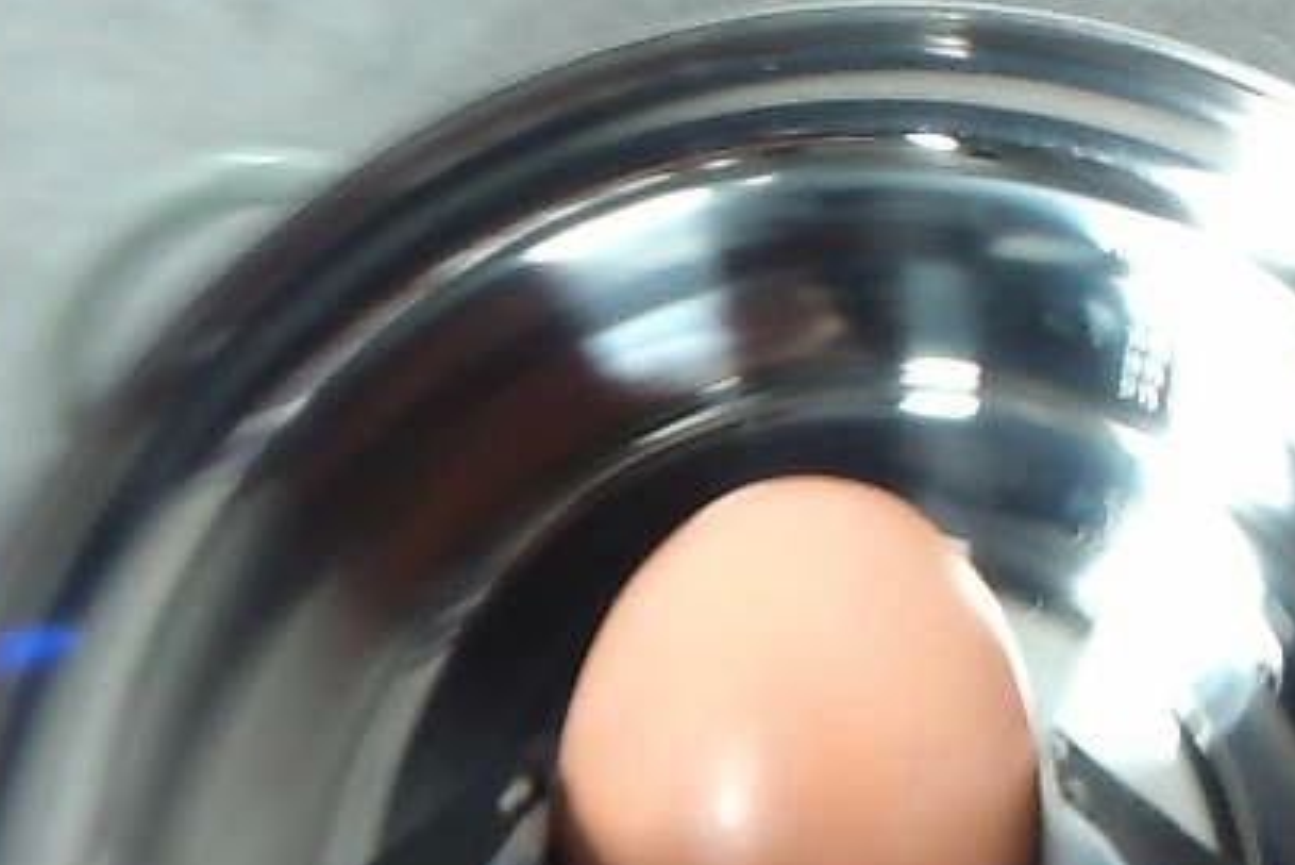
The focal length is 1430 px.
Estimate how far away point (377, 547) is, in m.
0.249
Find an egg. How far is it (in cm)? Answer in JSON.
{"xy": [792, 809], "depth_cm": 10.5}
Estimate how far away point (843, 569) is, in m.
0.119
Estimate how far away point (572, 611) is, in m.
0.273
